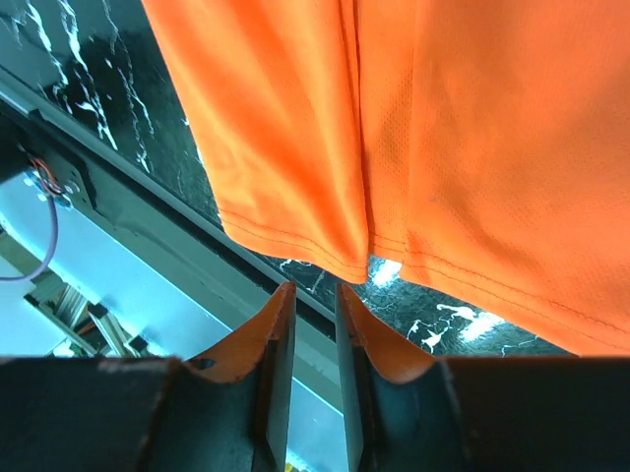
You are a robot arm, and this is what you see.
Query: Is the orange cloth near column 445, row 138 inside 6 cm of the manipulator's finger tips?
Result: No.
